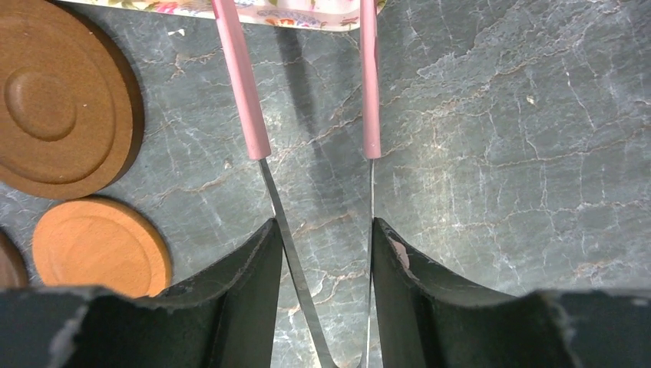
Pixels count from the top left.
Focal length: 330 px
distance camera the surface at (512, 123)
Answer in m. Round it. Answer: 0.17 m
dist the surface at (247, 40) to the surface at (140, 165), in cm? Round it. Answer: 10 cm
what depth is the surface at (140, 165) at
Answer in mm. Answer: 197 mm
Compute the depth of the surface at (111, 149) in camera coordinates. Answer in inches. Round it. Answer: 7 in
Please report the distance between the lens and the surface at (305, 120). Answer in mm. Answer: 182 mm
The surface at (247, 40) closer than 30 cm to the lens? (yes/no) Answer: yes
